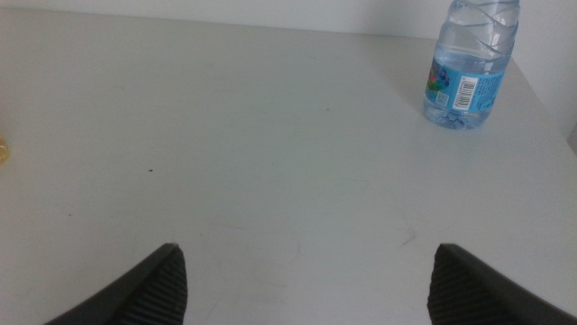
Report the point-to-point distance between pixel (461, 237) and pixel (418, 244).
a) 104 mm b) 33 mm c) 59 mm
b)
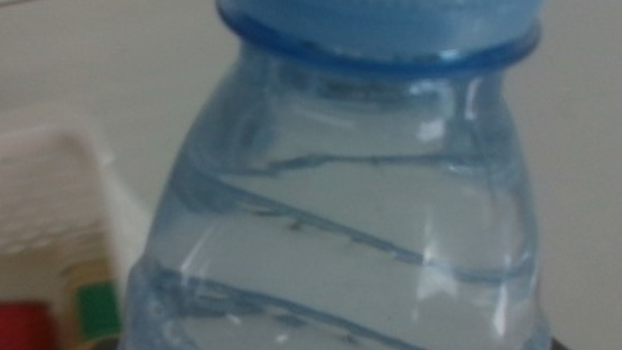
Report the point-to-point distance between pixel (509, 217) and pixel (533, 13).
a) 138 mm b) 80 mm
a)
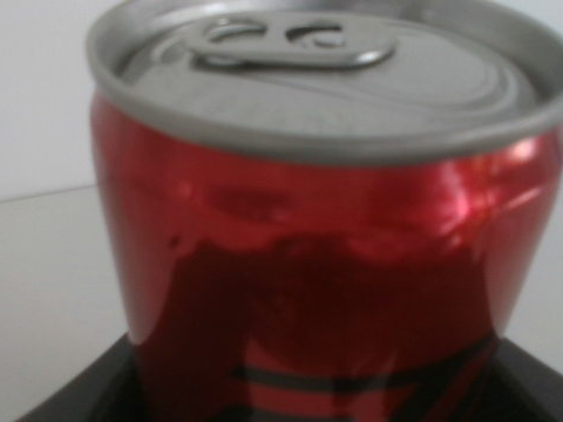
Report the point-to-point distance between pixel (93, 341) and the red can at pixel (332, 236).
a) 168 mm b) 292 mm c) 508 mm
a)
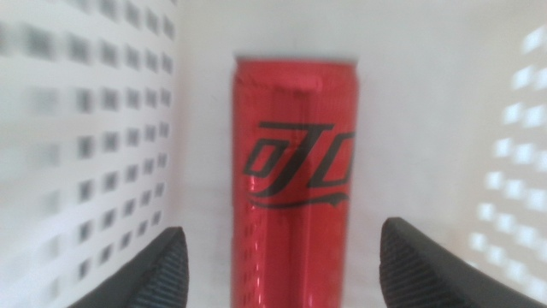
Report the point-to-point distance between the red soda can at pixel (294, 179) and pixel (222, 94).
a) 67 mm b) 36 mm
a)
